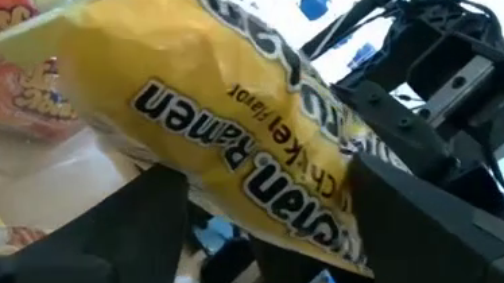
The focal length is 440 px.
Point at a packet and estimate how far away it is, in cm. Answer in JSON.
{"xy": [197, 76], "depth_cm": 7.9}
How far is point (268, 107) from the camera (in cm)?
8.7
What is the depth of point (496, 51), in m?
0.19
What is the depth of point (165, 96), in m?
0.08
